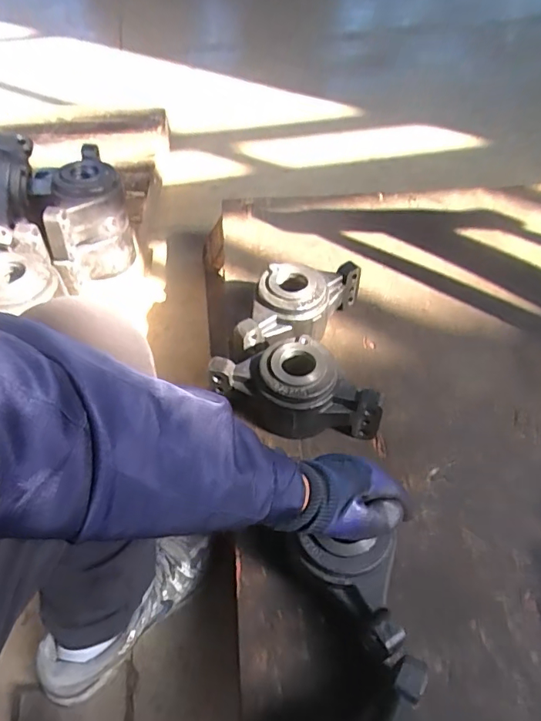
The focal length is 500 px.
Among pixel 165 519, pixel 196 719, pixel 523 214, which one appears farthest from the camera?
pixel 523 214

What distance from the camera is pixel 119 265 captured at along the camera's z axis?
88.3 centimetres

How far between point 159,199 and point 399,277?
2.161 feet

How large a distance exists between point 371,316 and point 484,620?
1.497ft

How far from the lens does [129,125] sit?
123.9cm

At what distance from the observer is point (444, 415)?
70.3 centimetres

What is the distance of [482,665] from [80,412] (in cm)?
49.7

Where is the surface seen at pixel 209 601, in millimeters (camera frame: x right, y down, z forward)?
(-80, 315, 654)

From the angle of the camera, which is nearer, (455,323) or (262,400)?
(262,400)

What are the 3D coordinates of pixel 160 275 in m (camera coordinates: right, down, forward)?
(-0.241, -0.187, 1.097)

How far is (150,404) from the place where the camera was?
0.310 metres

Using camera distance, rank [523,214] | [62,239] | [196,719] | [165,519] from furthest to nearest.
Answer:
[523,214], [62,239], [196,719], [165,519]

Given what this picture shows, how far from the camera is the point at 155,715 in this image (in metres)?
0.595

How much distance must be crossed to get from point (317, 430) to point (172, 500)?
385 millimetres

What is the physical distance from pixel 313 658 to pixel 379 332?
0.471m

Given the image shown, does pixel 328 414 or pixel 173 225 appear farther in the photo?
pixel 173 225

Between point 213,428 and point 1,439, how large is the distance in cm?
14.7

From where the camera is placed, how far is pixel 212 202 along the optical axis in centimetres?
125.8

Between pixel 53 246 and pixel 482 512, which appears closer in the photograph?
pixel 482 512

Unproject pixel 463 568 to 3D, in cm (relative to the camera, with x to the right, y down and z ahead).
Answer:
(22.5, 24.2, 58.2)

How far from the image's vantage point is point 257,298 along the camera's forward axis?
741mm

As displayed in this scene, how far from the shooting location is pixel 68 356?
28.0 centimetres

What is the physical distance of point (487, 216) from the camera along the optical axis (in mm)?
996
